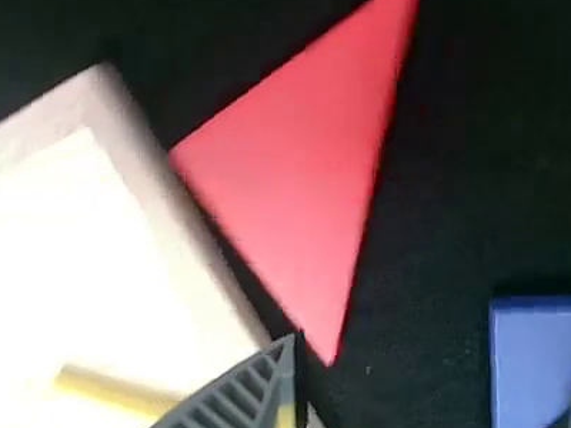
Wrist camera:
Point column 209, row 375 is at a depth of 18.6cm.
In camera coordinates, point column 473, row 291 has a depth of 16.5cm.
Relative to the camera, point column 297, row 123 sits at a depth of 15.8cm.
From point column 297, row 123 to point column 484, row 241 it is 5.5cm.
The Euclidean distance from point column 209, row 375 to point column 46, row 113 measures 8.2cm.
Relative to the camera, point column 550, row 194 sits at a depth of 15.3cm.
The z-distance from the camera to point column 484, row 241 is 16.0cm.
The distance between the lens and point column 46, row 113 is 16.9cm.
